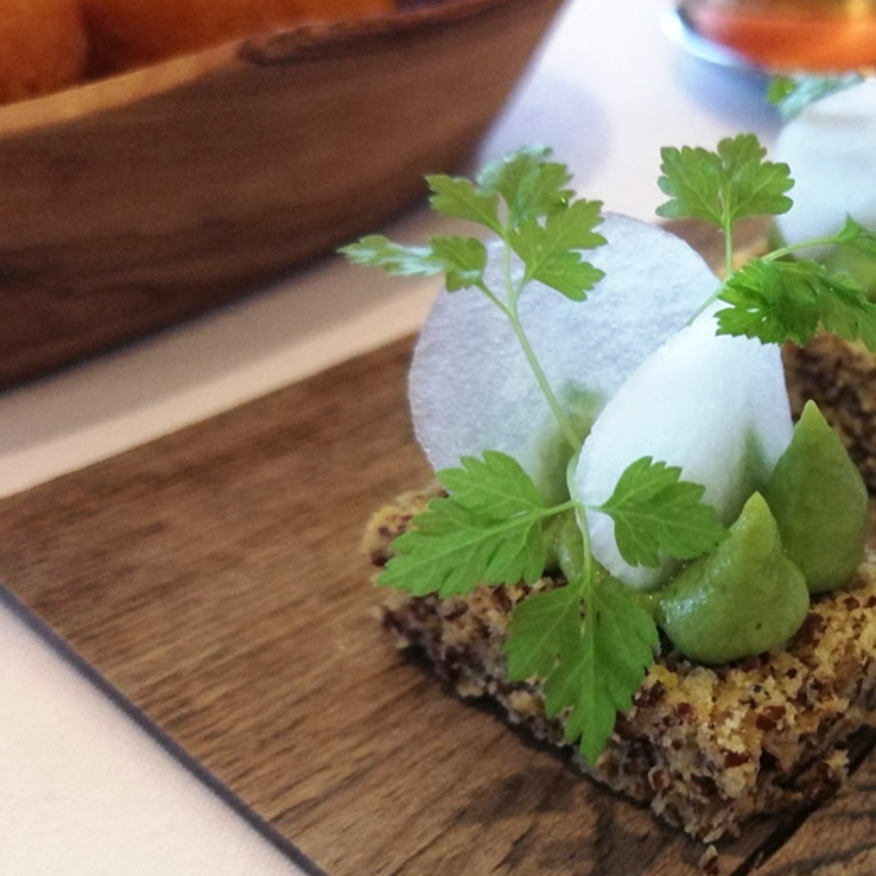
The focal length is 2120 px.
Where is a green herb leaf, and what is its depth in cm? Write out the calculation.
Location: (583, 655)
Edge pixels: (571, 583), (600, 755)
Span in pixels = √((600 − 571)² + (755 − 583)²) = 174 px
Real span ≈ 1.7 cm
Depth = focal length × real span ÷ span in pixels = 2120 × 1.7 ÷ 174 = 20.7 cm
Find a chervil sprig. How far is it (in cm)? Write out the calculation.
Location: (500, 488)
Edge pixels: (495, 164), (591, 762)
Span in pixels = √((591 − 495)² + (762 − 164)²) = 606 px
Real span ≈ 6.0 cm
Depth = focal length × real span ÷ span in pixels = 2120 × 6.0 ÷ 606 = 21.0 cm
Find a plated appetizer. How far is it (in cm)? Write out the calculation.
Location: (645, 492)
Edge pixels: (539, 152), (746, 816)
Span in pixels = √((746 − 539)² + (816 − 152)²) = 696 px
Real span ≈ 7.2 cm
Depth = focal length × real span ÷ span in pixels = 2120 × 7.2 ÷ 696 = 21.9 cm
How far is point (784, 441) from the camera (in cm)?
22.5
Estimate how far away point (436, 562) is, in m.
0.208
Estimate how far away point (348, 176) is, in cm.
30.4
